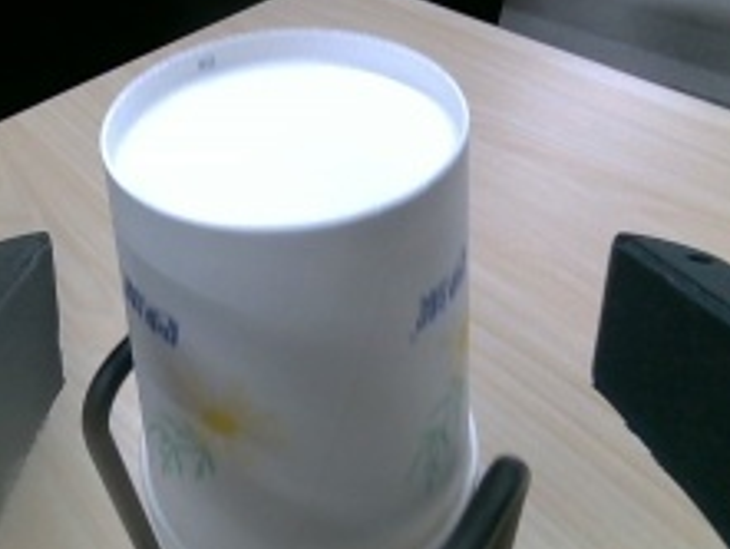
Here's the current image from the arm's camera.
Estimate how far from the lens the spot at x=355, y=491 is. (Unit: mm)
118 mm
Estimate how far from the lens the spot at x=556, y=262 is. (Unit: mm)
356 mm
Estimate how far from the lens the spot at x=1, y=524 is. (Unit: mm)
259 mm
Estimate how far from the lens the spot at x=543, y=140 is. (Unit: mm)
427 mm
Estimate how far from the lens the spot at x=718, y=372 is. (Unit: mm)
84 mm
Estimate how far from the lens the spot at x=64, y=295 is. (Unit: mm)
343 mm
